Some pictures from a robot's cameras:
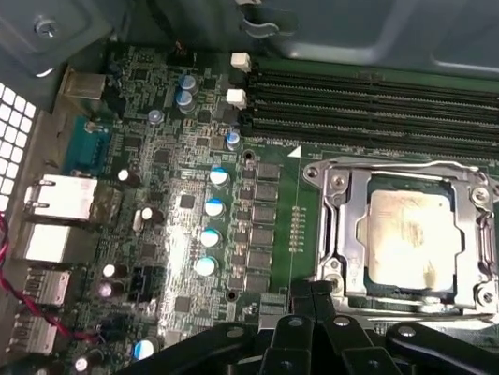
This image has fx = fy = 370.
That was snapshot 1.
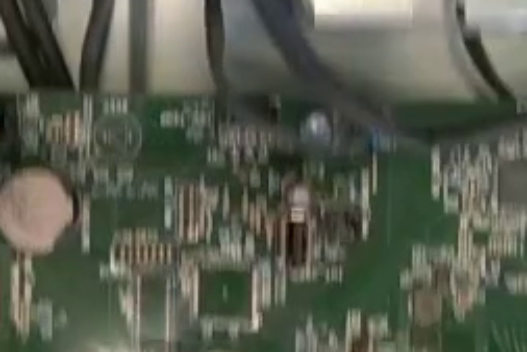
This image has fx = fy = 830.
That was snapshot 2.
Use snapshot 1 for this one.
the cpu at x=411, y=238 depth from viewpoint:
6.7 inches.
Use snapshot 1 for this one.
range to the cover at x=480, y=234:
6.9 inches.
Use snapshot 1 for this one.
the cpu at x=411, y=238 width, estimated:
1.8 inches.
